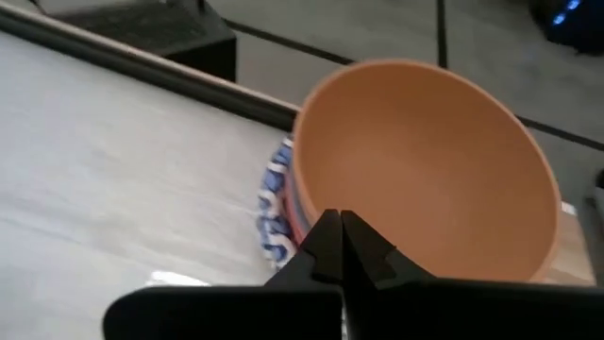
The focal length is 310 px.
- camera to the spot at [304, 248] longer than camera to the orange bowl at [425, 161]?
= No
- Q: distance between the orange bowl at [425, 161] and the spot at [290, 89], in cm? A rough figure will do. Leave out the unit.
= 149
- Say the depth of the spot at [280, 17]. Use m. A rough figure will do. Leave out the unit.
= 2.00
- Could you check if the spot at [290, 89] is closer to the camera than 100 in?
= Yes
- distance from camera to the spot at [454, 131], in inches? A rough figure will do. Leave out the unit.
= 8
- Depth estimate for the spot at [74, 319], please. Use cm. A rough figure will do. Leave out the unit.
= 20
